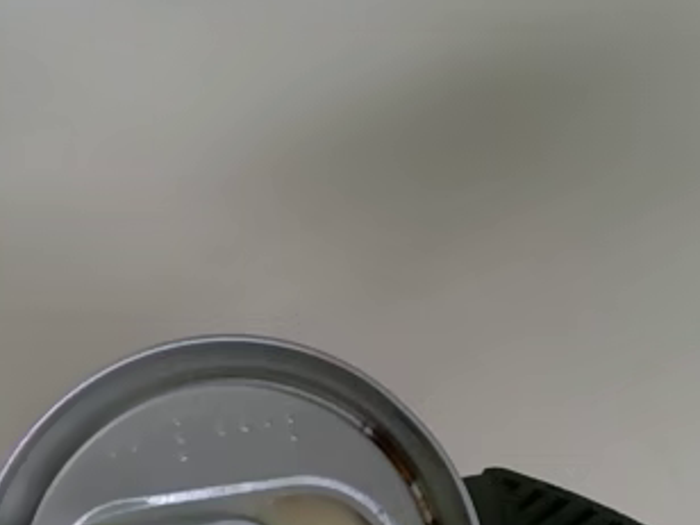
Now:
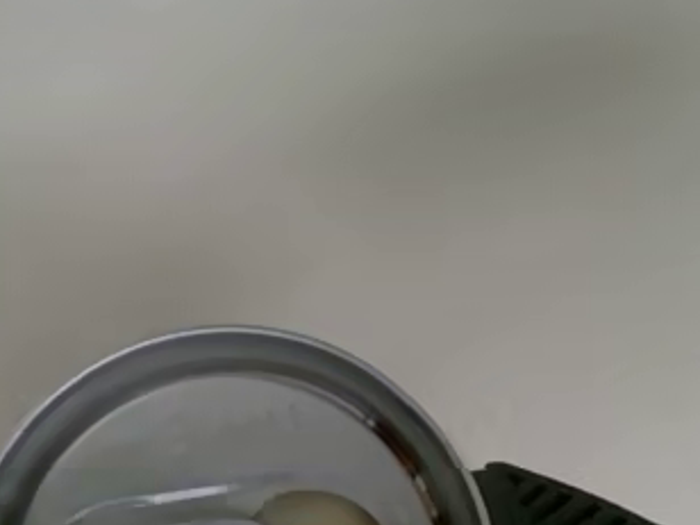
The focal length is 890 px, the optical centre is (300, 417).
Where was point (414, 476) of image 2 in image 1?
moved
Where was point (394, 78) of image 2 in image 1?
[363, 175]
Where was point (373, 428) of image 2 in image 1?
moved
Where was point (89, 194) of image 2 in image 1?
[118, 302]
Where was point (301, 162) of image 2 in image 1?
[292, 255]
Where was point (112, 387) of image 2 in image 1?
moved
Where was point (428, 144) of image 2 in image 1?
[398, 227]
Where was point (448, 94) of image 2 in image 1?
[411, 183]
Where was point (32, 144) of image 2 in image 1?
[67, 266]
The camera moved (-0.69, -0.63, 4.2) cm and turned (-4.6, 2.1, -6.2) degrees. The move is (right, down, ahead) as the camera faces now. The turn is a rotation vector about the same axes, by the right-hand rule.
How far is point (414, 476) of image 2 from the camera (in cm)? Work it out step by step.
Same point in image 1: it moved, so can't triangulate
Estimated depth ≈ 10.8 cm
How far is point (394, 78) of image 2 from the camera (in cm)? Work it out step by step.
Same point in image 1: (363, 175)
Lens distortion: small
Without the rotation = (363, 175) rotated by (4.6, -2.1, 6.2) degrees = (362, 104)
Parallax in x = 362 - 394 = -32 px
Pixels from centre = 362 - 300 = 62 px
Depth = (focal length * move right - pixels from centre * move ahead) / parallax = (890 * (-0.69) - 62 * 4.2) / (-32) = (-614.1 - 260.4) / (-32) = -874.5 / (-32) = 27.3 cm
